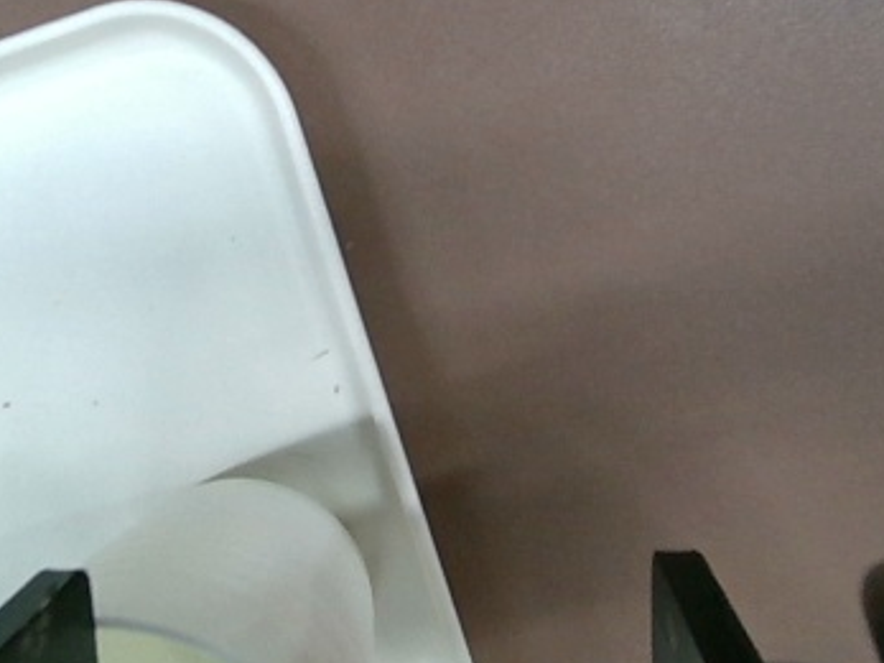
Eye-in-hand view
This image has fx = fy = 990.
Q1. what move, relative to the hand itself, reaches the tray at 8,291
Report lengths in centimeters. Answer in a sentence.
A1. I'd say 8.5 centimetres to the left, 3.5 centimetres up and 6.3 centimetres forward.

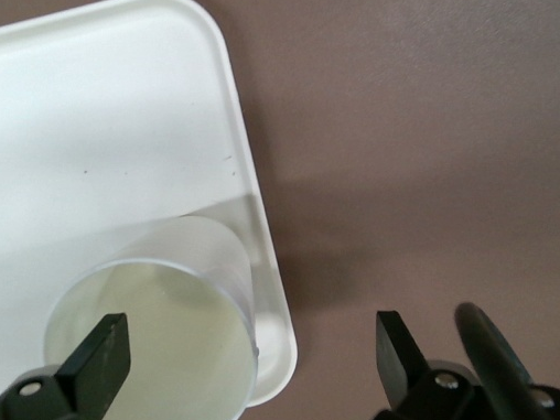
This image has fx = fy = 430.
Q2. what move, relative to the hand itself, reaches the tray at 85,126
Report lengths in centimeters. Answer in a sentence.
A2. I'd say 8.8 centimetres to the left, 7.2 centimetres up and 6.1 centimetres forward.

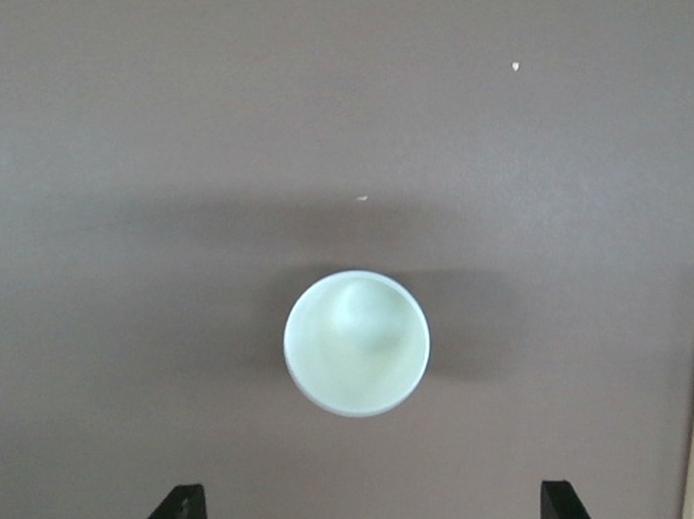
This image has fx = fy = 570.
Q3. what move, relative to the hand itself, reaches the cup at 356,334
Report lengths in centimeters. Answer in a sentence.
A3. I'd say 2.3 centimetres to the left, 0.3 centimetres up and 21.2 centimetres forward.

